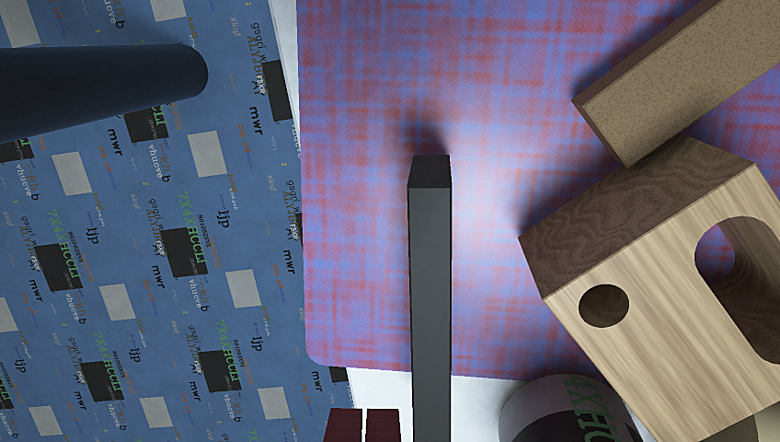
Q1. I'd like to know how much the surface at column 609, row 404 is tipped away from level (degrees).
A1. 90

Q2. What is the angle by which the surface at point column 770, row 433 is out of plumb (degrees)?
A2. 37

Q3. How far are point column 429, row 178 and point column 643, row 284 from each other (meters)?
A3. 0.083

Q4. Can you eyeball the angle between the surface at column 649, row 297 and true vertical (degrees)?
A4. 90

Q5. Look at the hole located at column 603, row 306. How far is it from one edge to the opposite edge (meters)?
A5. 0.017

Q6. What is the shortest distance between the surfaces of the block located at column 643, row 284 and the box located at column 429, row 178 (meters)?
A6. 0.032

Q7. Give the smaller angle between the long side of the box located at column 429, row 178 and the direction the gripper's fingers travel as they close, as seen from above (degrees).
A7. 86

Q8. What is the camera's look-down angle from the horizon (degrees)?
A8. 70

